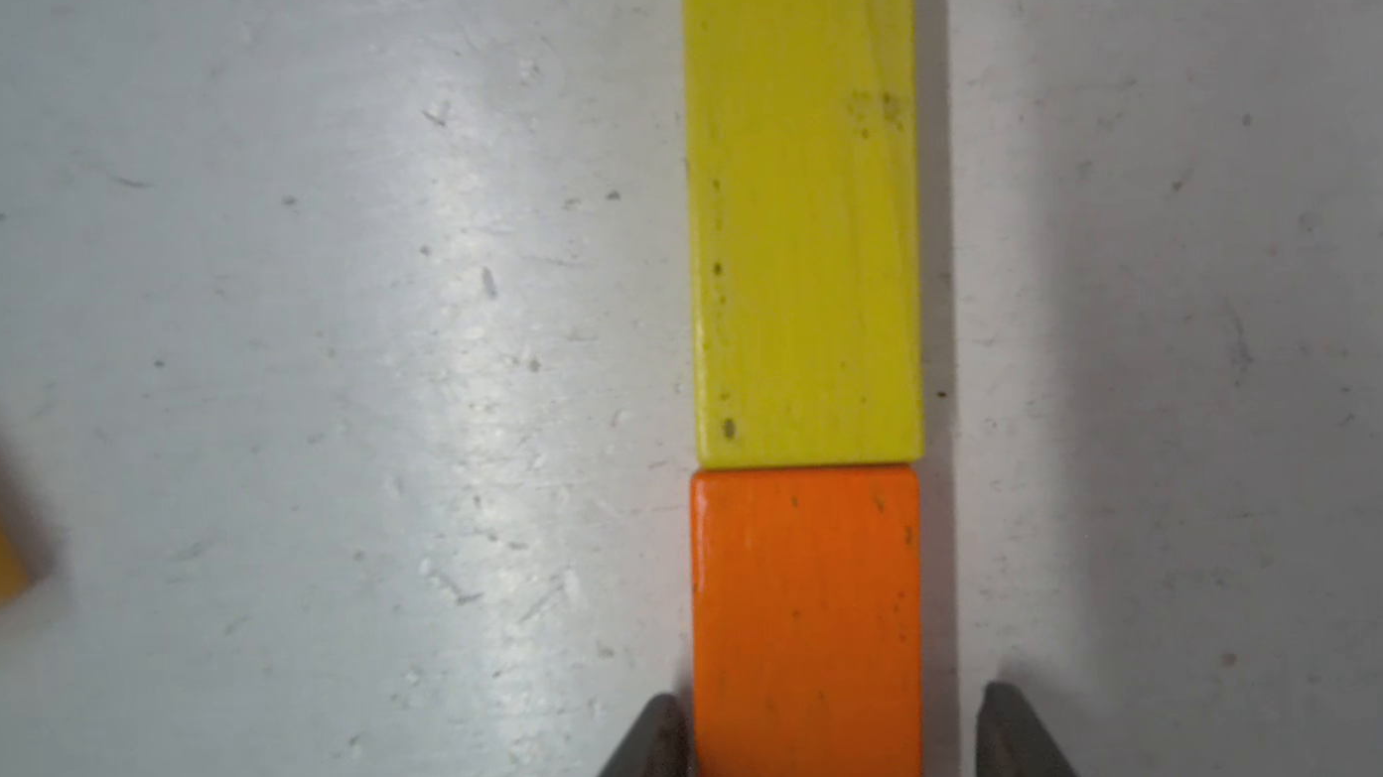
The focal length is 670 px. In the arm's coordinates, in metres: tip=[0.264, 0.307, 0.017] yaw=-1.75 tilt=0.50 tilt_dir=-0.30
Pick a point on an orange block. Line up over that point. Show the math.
Orange block: pixel (803, 608)
Spot straight below the gripper: (814, 736)
Gap right in the picture ≈ -0.003 m
Gap up in the picture ≈ 0.021 m
Picture right, in the arm's axes = (cos(yaw), sin(yaw)) = (cos(-1.75), sin(-1.75)) = (-0.178, -0.984)
Picture up, in the arm's axes = (-sin(yaw), cos(yaw)) = (0.984, -0.178)
Move = gap right · picture right + gap up · picture up = -0.003 · (-0.178, -0.984) + 0.021 · (0.984, -0.178) = (0.021, -0.001) m
Target = tip + move = (0.264, 0.307) + (0.021, -0.001) = (0.285, 0.306) m
Length of the move = √(0.021² + (-0.001)²) = 0.021 m
Lined up before the move (within 0.02 m)? 0.021 ≥ 0.02, so no
